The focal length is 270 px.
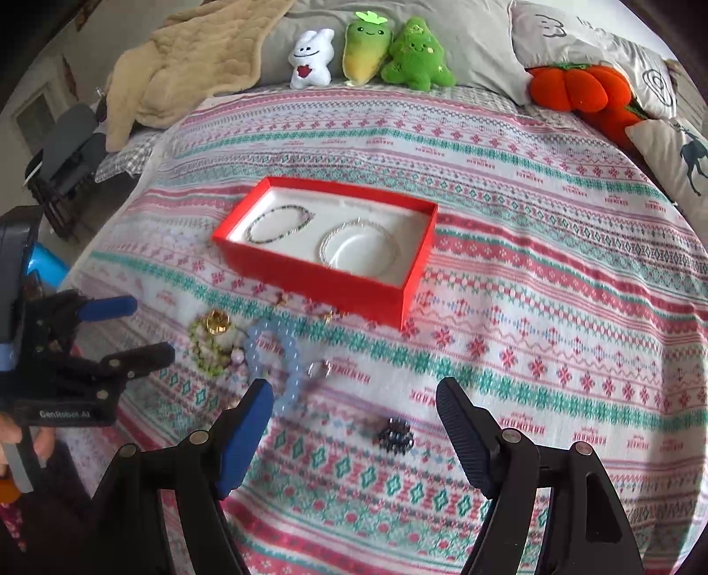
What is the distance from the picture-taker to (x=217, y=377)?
0.21 meters

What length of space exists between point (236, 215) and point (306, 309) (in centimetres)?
11.6

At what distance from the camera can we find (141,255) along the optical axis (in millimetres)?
267

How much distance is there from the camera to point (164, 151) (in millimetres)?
510

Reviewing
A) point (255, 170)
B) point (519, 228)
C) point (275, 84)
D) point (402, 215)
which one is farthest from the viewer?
point (275, 84)

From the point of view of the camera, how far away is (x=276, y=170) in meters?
0.32

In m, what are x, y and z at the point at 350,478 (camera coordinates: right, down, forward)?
(-0.003, 0.110, 0.156)

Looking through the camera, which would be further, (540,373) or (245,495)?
(540,373)

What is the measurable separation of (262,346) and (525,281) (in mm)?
236

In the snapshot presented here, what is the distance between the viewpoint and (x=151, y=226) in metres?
0.29

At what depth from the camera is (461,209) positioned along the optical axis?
0.25m

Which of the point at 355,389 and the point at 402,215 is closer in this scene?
the point at 355,389

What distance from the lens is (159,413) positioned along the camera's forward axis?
185 millimetres

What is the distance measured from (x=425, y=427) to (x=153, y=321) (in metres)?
0.28

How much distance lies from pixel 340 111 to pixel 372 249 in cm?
32.3

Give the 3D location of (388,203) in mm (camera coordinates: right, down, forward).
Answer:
(29, -93, 221)

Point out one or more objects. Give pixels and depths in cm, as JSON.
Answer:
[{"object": "open box", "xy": [310, 283], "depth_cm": 21.0}, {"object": "small clip", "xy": [395, 436], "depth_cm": 16.4}, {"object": "bed", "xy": [553, 274], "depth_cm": 21.2}]

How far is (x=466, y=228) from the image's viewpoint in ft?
0.80
